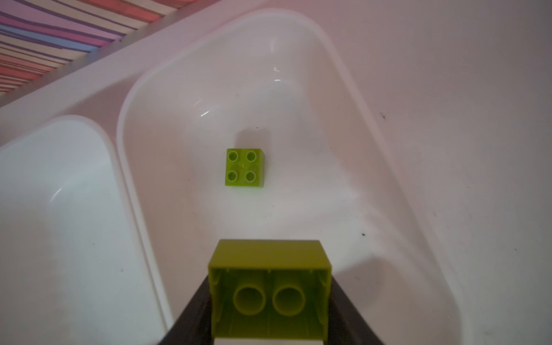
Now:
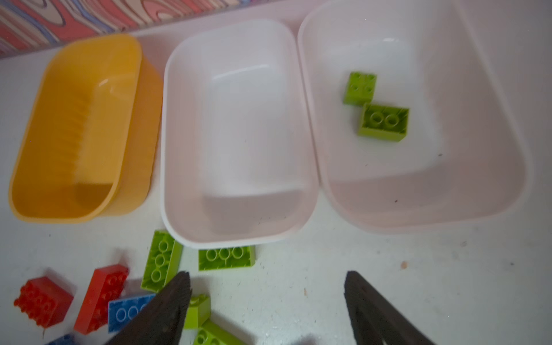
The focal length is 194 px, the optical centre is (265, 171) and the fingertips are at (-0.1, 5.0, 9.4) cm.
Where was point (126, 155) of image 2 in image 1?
out of view
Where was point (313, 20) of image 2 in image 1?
[139, 97]
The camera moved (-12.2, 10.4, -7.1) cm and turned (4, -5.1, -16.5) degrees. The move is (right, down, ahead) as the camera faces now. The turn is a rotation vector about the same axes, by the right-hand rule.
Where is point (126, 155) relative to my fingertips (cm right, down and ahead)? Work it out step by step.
Match in image 1: out of view, so can't triangulate
Estimated depth ≈ 23.2 cm
Right of the camera ≈ -16.6 cm
Down from the camera ≈ -1.7 cm
Offset = (right, down, depth) - fingertips = (-16.6, -1.7, 23.2) - (-0.1, 5.0, 9.4) = (-16.5, -6.7, 13.8) cm
Between the fingers? no
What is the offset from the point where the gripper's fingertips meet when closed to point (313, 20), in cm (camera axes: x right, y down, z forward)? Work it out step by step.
Match in image 1: (139, 97)
Lens distortion: small
Without the rotation = (139, 97) rotated by (-4, 5.1, 16.5) degrees = (187, 87)
Parallax in x = 187 - 313 = -126 px
Pixels from centre = 187 - 265 = -78 px
Depth = (focal length × move right - pixels from centre × move ahead) / parallax = (194 × (-12.2) - (-78) × (-7.1)) / (-126) = (-2366.8 - 553.8) / (-126) = -2920.6 / (-126) = 23.2 cm
Right of the camera ≈ 5.8 cm
Down from the camera ≈ -16.9 cm
Offset = (right, down, depth) - fingertips = (5.8, -16.9, 23.2) - (-0.1, 5.0, 9.4) = (5.9, -21.9, 13.8) cm
Between the fingers? no
